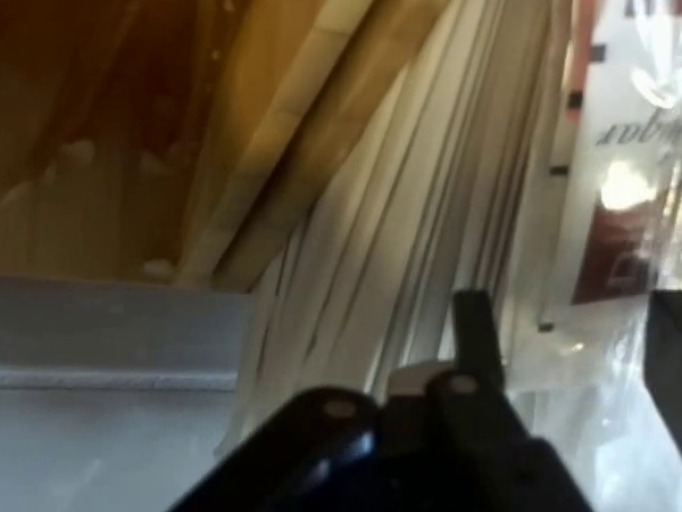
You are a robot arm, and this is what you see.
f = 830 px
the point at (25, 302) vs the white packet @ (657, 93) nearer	The white packet @ (657, 93).
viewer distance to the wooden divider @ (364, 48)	16 cm.
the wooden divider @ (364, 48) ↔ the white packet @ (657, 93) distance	6 cm.
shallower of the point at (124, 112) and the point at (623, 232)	The point at (623, 232).
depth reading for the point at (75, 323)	26 cm.
